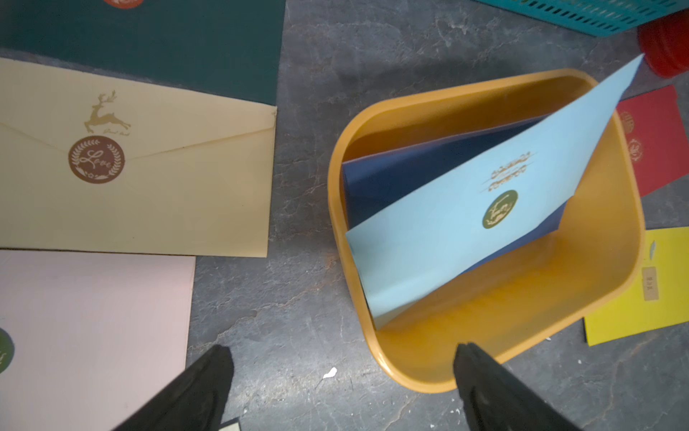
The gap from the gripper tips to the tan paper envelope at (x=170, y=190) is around 15.3cm.
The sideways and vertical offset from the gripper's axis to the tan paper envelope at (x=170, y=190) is 11.8cm to the left and 2.8cm up.
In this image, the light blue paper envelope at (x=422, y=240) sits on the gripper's right.
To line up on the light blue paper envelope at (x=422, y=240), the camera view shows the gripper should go up.
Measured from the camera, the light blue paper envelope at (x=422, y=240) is 14.3cm away.
